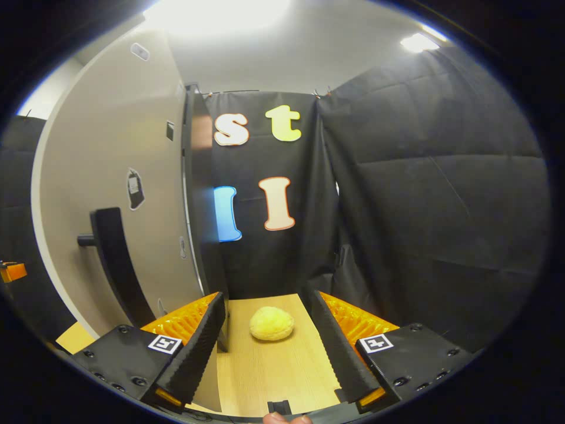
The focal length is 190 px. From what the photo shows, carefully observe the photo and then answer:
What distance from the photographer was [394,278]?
0.583 meters

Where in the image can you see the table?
[268,371]

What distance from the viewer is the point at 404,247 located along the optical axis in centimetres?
55.3

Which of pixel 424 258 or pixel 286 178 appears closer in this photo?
pixel 424 258

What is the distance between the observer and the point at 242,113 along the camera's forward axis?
33.66 inches

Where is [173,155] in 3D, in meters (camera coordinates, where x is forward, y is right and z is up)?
(0.265, -0.179, 0.109)

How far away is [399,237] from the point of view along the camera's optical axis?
0.569 metres

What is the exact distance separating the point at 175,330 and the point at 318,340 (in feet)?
2.115

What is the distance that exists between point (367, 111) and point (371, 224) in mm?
536

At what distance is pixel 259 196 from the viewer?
2.912 ft

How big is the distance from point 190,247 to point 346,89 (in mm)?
986

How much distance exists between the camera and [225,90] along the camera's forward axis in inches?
34.37

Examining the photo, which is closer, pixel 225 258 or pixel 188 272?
pixel 188 272

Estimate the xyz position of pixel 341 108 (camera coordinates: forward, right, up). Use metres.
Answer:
(0.766, 0.297, 0.568)

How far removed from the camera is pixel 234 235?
0.829 meters

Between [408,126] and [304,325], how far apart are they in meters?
0.913

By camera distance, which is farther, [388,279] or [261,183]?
[261,183]

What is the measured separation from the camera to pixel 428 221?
468 mm
